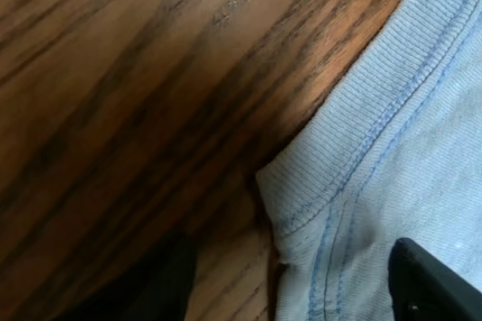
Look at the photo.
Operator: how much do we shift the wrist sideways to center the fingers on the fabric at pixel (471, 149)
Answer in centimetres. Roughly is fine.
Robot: right 6
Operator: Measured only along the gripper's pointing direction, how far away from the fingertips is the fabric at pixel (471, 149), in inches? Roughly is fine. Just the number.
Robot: 1
